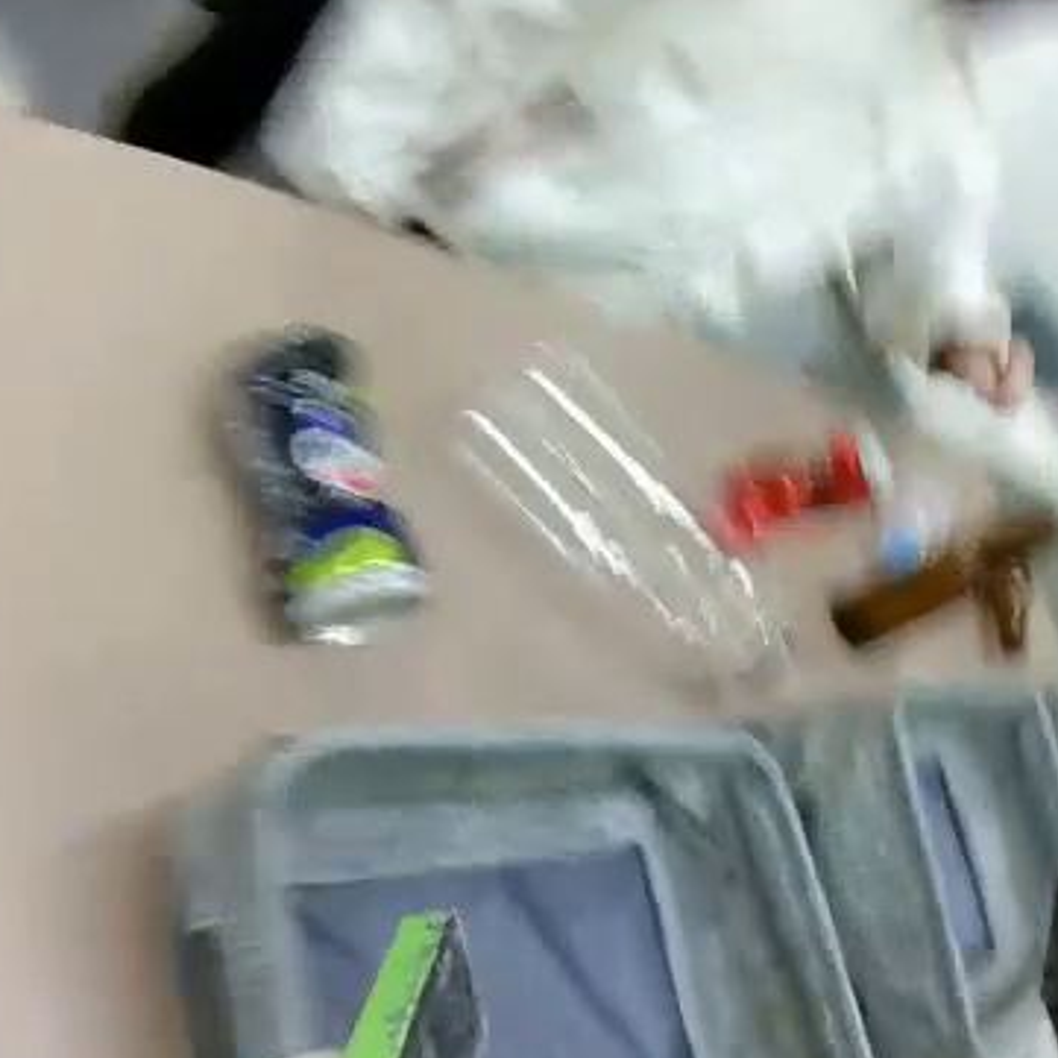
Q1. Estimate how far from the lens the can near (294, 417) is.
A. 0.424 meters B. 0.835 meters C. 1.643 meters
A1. A

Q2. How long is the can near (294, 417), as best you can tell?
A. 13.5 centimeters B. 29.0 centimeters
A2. A

